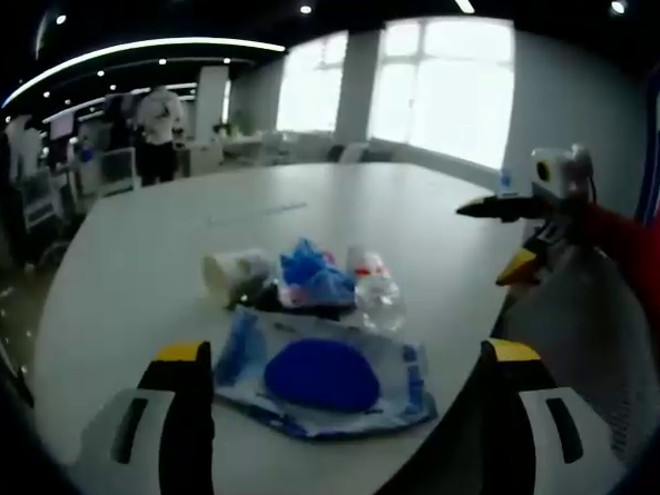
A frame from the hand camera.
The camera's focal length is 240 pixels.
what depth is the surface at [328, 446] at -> 5.9 inches
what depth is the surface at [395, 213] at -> 28.0 inches
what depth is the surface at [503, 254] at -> 20.5 inches
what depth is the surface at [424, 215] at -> 28.5 inches
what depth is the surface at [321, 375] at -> 8.2 inches
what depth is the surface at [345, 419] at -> 6.8 inches
